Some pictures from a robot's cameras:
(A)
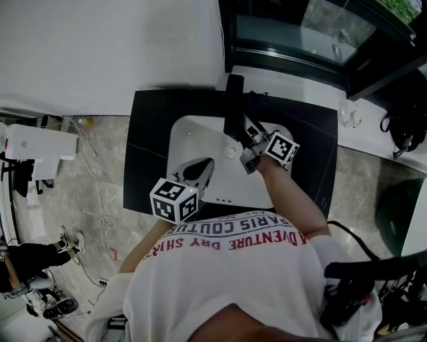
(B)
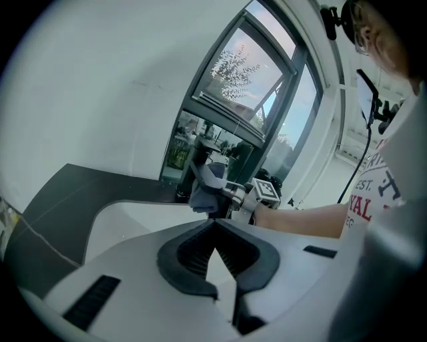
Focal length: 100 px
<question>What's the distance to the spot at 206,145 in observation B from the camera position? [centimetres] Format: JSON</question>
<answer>{"result_cm": 21}</answer>
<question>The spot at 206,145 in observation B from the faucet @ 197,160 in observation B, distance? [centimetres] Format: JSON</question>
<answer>{"result_cm": 6}</answer>
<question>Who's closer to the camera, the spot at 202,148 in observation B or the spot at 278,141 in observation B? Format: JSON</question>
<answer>{"result": "spot at 202,148 in observation B"}</answer>
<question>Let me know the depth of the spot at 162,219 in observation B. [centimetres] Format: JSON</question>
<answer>{"result_cm": 21}</answer>
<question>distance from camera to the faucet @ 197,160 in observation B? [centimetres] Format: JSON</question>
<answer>{"result_cm": 26}</answer>
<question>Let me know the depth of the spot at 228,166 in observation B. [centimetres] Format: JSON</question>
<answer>{"result_cm": 102}</answer>
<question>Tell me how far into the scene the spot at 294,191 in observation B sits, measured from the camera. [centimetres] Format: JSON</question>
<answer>{"result_cm": 128}</answer>
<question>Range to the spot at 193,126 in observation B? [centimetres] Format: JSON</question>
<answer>{"result_cm": 66}</answer>
